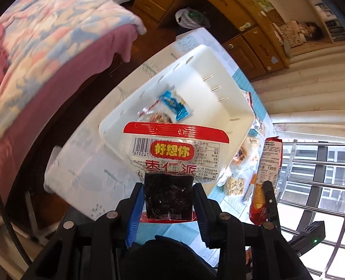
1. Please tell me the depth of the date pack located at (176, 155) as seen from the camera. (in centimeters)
10.8 cm
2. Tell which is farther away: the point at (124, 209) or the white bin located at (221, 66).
the white bin located at (221, 66)
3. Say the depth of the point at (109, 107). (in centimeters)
30.7 cm
